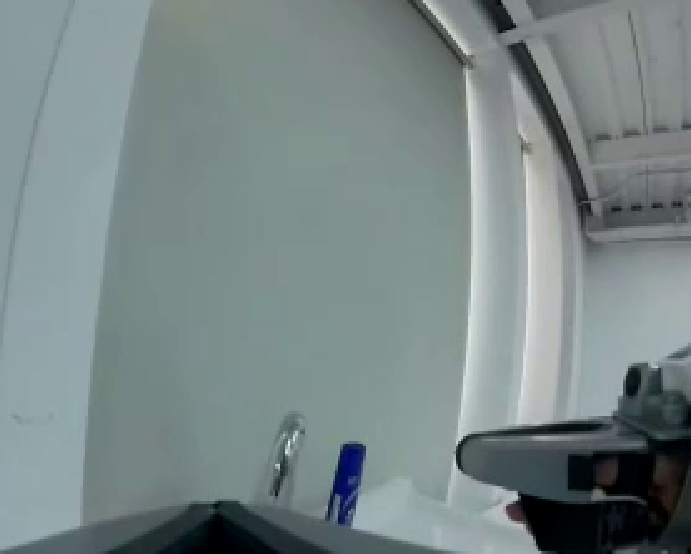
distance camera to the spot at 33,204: 284 mm
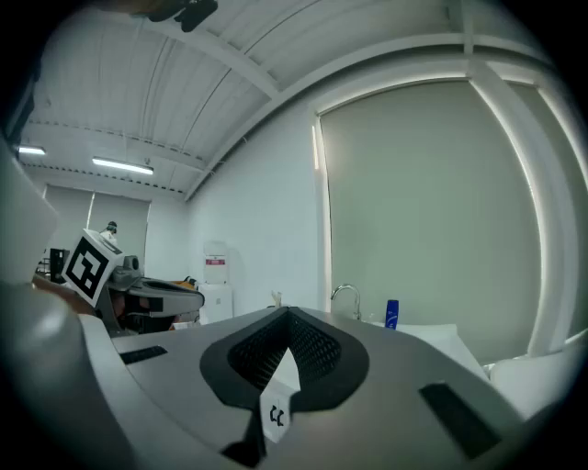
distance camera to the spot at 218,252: 1318 mm
